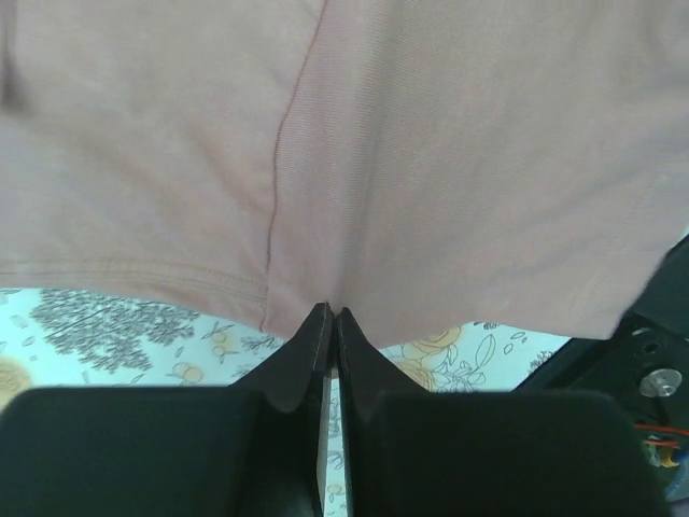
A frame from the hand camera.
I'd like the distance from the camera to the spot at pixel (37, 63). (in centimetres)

14 centimetres

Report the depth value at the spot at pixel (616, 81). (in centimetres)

14 centimetres

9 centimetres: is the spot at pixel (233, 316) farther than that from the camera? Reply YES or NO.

YES

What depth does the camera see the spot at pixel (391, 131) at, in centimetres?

15 centimetres

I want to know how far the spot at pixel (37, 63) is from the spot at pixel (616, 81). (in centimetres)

20 centimetres

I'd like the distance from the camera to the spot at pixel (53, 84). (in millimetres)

141 millimetres

